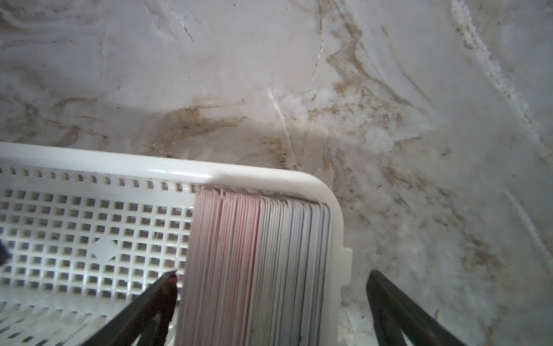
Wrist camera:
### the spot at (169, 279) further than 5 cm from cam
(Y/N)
Y

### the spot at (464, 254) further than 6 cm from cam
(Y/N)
Y

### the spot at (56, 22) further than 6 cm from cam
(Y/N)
Y

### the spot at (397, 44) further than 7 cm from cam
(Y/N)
Y

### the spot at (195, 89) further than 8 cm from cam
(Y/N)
Y

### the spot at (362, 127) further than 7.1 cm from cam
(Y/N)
Y

